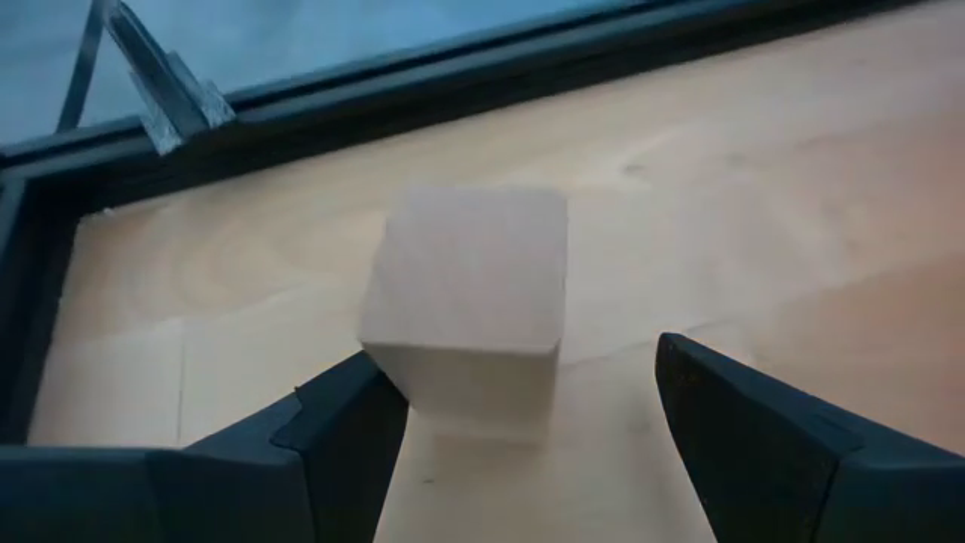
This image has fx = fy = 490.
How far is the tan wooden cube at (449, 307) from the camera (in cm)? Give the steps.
Real span ≈ 3.0 cm
Edge pixels: (363, 299), (563, 318)
Span in the image = √((563 − 363)² + (318 − 299)²) = 201 px
Depth = focal length × real span / span in the image = 490 × 3.0 / 201 = 7.3 cm
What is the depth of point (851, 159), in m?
0.152
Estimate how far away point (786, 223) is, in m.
0.143
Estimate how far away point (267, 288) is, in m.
0.152
